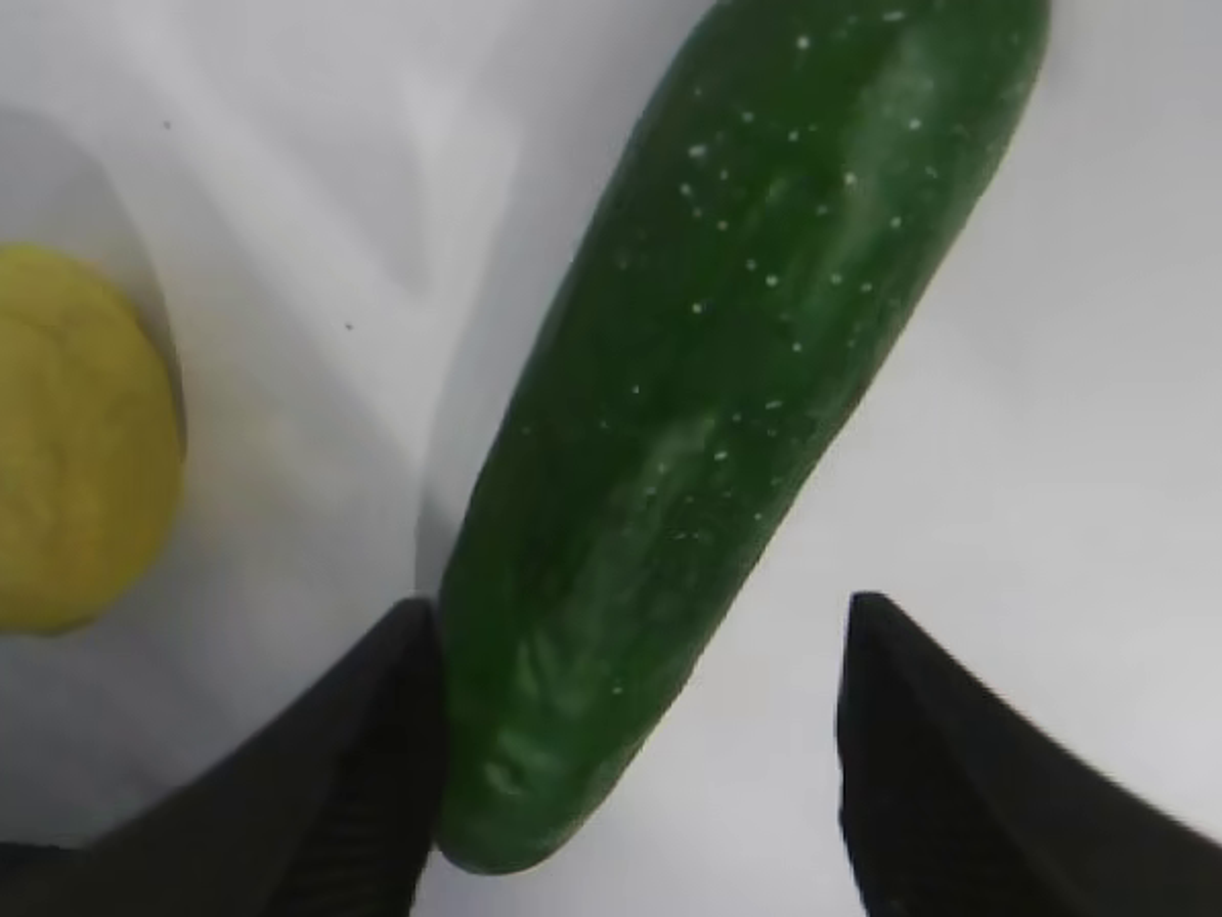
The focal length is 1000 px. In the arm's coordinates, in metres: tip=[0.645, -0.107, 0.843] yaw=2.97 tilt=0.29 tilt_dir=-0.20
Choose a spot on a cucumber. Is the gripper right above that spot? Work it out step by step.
Cucumber: at (721, 389)
Spot straight below the gripper: (671, 582)
Offset right in the image: about 0.005 m
Offset up in the image: about 0.028 m
Image right, in the arm's axes = (cos(yaw), sin(yaw)) = (cos(2.97), sin(2.97)) = (-0.985, 0.171)
Image up, in the arm's axes = (-sin(yaw), cos(yaw)) = (-0.171, -0.985)
Move = offset right * image right + offset up * image up = 0.005 * (-0.985, 0.171) + 0.028 * (-0.171, -0.985) = (-0.010, -0.027) m
Goal = tip + move = (0.645, -0.107) + (-0.010, -0.027) = (0.635, -0.134) m
Length of the move = sqrt((-0.010)^2 + (-0.027)^2) = 0.029 m
Lined up (within 0.02 m)? 0.029 >= 0.02, so no
